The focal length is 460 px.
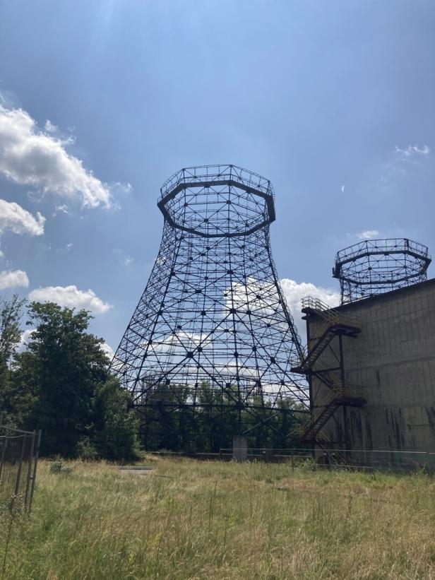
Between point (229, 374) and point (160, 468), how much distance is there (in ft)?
67.0

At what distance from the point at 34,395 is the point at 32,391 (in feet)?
1.13

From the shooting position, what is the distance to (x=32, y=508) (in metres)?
8.58

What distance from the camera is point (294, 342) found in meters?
48.1

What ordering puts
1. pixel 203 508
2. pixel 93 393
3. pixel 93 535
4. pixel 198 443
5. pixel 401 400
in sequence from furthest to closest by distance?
pixel 198 443
pixel 93 393
pixel 401 400
pixel 203 508
pixel 93 535

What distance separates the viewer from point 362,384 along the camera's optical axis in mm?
27078

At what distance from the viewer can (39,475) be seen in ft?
47.0

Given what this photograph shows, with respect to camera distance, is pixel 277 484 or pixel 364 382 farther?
pixel 364 382

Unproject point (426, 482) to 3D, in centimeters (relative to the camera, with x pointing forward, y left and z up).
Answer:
(1349, -610, -562)

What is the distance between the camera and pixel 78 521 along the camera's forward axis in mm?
7133

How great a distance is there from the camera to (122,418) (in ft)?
108

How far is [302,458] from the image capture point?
2739cm

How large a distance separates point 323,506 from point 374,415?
1805cm

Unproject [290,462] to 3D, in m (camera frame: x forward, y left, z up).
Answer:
(21.80, -3.45, -8.14)

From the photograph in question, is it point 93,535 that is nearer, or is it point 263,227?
point 93,535

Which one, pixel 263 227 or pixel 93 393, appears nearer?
pixel 93 393

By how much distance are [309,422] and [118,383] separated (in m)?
14.1

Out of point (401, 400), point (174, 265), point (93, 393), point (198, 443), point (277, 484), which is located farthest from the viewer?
point (174, 265)

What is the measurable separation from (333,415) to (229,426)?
1371 centimetres

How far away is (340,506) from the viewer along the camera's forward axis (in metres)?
9.57

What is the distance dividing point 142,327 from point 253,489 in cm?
3708

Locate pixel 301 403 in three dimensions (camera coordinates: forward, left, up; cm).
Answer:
(4400, -805, -1077)

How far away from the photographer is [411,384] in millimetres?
24328
